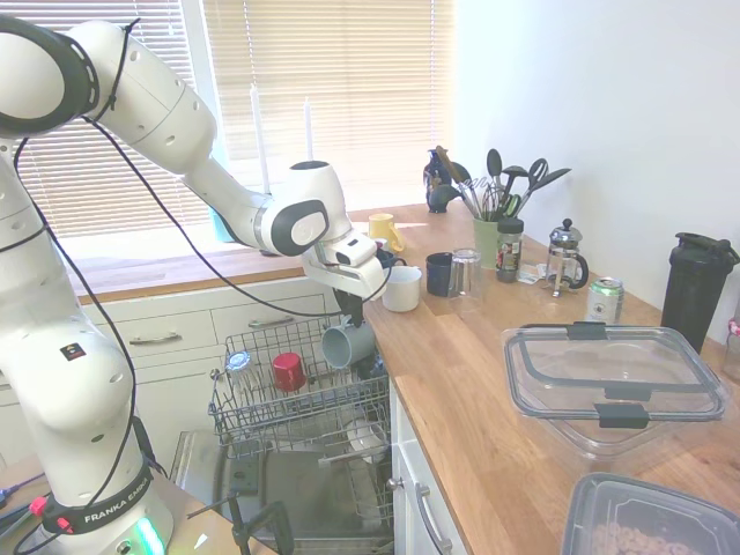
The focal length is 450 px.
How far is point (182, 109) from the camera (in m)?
0.550
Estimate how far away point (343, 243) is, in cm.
81.1
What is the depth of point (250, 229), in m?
0.752
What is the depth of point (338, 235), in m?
0.810
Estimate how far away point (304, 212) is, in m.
0.722
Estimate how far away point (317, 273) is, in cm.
91.7
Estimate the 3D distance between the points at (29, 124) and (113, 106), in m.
0.109
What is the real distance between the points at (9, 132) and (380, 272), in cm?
55.2
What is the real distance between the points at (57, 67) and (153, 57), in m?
0.136
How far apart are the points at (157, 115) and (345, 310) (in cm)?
51.6
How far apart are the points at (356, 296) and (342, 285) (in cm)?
4.4
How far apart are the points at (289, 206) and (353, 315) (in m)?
0.294
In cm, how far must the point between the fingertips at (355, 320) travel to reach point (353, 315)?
3.2
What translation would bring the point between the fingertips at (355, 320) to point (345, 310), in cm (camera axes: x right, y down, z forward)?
-2.1, -2.3, -1.6
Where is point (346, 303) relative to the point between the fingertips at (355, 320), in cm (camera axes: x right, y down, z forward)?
-1.8, -3.8, -2.4
